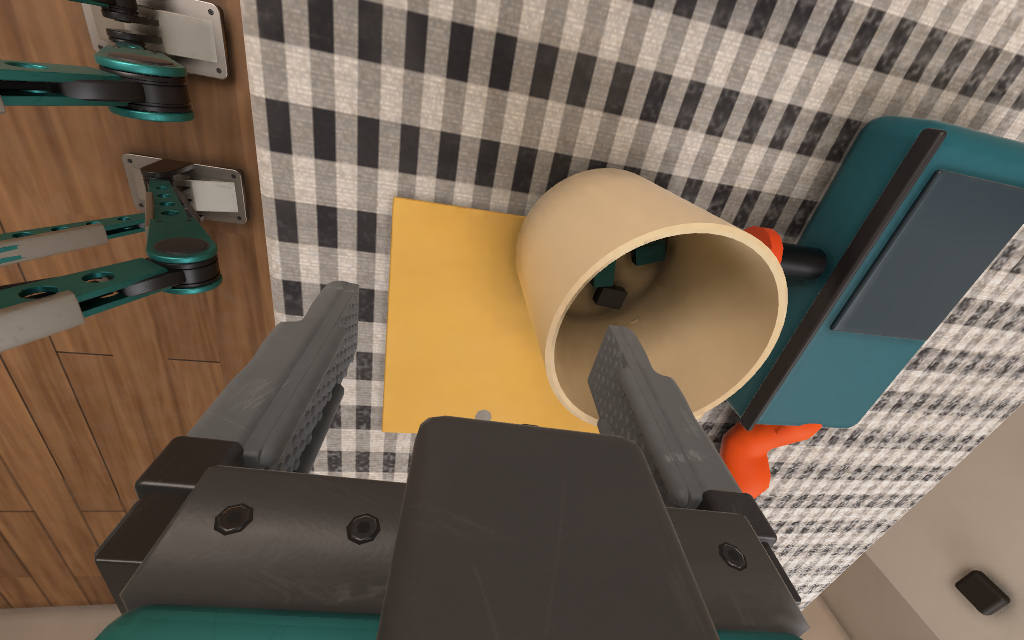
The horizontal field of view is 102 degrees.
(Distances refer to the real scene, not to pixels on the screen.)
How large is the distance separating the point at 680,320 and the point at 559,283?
11.4 centimetres

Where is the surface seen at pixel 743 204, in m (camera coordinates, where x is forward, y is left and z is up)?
(0.275, -0.153, 0.076)

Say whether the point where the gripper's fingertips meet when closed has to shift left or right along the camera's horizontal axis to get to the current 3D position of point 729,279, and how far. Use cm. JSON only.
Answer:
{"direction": "right", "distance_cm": 12.4}

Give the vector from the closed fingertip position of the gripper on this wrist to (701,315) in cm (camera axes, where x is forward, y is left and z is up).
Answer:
(8.2, -12.0, 0.9)

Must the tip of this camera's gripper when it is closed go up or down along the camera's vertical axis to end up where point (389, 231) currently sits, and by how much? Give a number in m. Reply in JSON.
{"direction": "up", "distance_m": 0.060}

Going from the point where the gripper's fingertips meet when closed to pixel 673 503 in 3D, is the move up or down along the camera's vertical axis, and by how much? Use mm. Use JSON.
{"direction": "down", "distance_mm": 38}

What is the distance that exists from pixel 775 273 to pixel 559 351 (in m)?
0.112

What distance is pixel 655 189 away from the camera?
20.4cm

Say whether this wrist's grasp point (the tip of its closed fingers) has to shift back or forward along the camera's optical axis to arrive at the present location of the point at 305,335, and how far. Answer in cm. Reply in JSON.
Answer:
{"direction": "back", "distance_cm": 4.6}

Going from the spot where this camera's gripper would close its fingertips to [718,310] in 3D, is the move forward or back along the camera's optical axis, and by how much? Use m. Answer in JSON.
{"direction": "forward", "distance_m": 0.069}

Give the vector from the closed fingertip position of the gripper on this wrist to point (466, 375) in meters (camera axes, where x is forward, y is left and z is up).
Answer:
(0.156, 0.023, -0.036)

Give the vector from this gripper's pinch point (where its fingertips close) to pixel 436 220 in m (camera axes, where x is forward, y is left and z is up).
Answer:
(0.092, 0.034, 0.066)

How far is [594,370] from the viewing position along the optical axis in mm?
165

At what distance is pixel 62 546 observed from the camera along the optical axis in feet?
4.540

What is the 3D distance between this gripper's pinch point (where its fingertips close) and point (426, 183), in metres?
0.126

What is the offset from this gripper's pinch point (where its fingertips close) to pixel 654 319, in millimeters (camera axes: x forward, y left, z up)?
(113, -104, 6)

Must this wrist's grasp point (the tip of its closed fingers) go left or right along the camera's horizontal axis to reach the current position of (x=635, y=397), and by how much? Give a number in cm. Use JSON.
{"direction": "right", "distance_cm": 4.7}

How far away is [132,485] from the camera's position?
1285 mm

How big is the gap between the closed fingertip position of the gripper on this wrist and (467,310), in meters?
0.129

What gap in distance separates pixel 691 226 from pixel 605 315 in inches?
5.71
